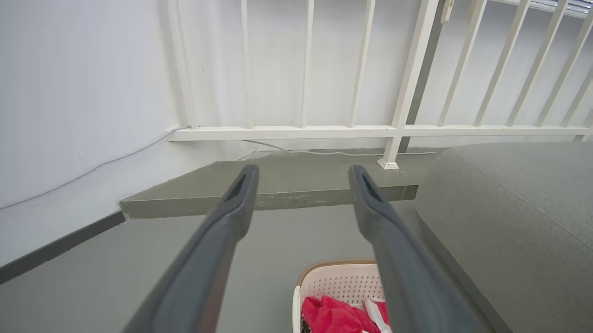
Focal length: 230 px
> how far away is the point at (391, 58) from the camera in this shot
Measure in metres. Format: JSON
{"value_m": 0.986}
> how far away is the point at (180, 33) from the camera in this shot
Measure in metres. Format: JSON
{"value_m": 0.644}
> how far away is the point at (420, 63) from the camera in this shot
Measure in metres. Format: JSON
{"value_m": 0.791}
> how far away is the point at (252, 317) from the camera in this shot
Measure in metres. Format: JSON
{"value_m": 0.504}
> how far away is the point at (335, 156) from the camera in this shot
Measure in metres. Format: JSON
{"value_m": 1.062}
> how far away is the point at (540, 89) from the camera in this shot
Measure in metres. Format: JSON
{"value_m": 0.963}
